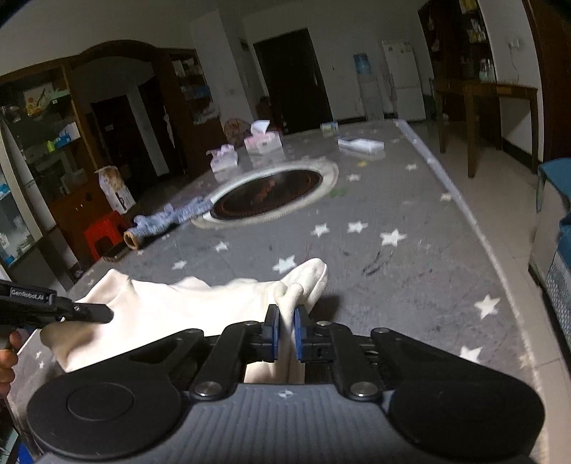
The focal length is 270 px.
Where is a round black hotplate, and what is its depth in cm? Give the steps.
Location: (270, 192)
Endpoints: (211, 211), (321, 176)
Size in pixels = sqrt((321 - 211)^2 + (211 - 176)^2) = 115 px
Physical size ≈ 23.8 cm
Distance from the camera = focal length * physical size / size in pixels = 270 * 23.8 / 115 = 55.9 cm
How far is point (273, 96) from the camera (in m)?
4.391
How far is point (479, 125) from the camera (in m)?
2.434
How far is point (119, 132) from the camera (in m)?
3.858
